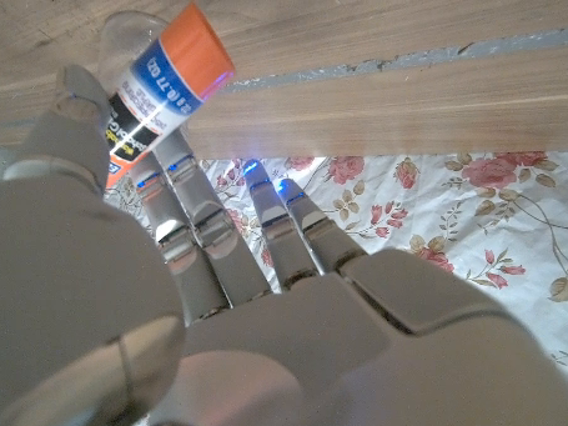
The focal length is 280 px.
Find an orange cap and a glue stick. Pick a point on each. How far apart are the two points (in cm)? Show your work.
Orange cap: pixel (190, 41), depth ≈ 9.1 cm
Glue stick: pixel (169, 81), depth ≈ 9.6 cm
Difference across the image ≈ 1.3 cm
Depth difference = 9.6 - 9.1 = 0.5 cm
Total distance = sqrt(difference across the image^2 + depth difference^2) = sqrt(1.3^2 + 0.5^2) = 1.4 cm
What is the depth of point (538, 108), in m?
0.283
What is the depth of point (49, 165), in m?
0.068
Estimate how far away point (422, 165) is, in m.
0.448
